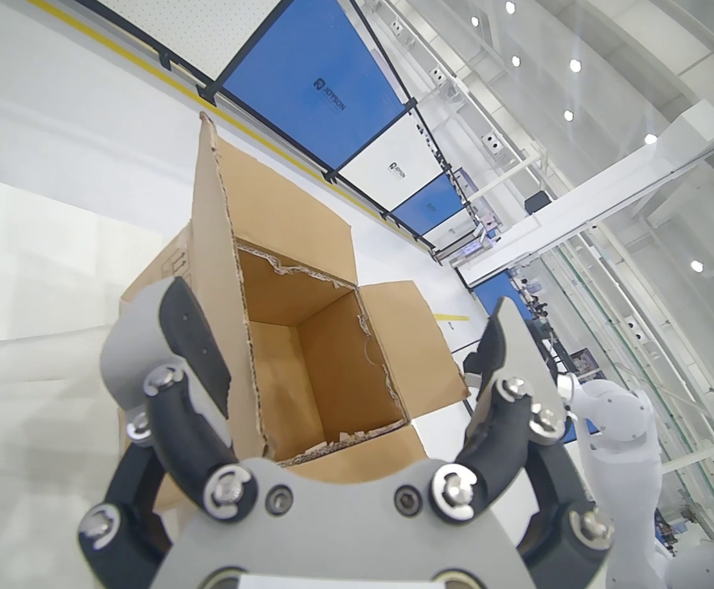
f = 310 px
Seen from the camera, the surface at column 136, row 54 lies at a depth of 158.5 cm.
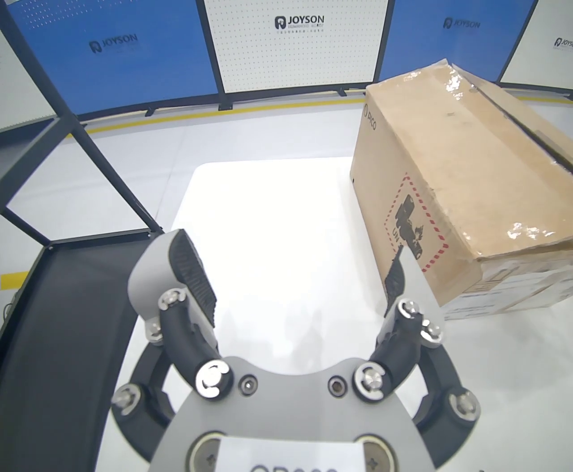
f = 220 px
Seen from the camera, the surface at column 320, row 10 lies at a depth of 157.0 cm.
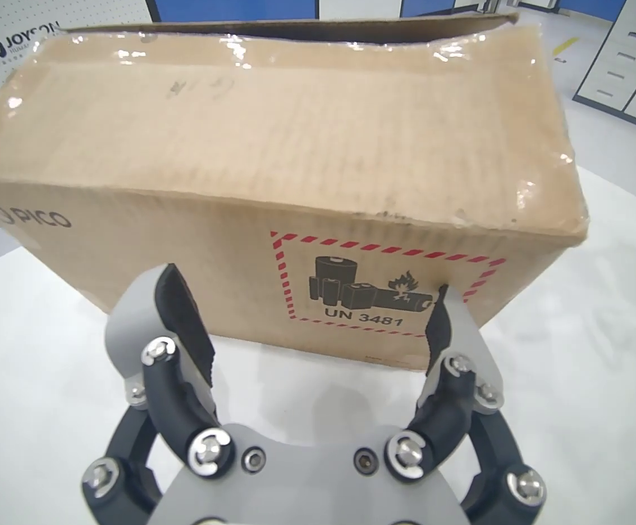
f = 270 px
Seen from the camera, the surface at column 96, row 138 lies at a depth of 11.9 cm.
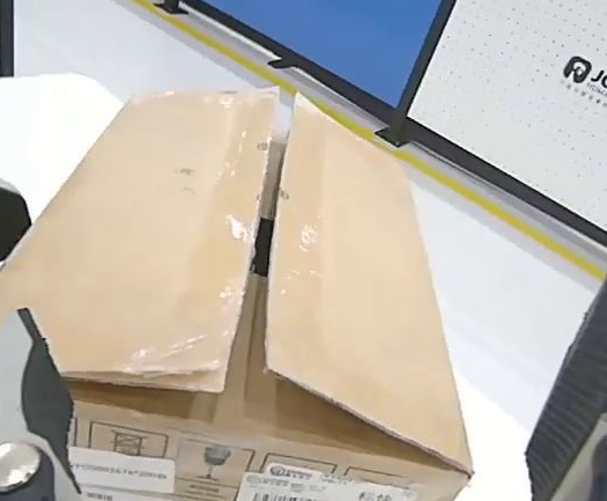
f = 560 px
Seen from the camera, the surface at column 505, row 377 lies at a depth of 146.7 cm.
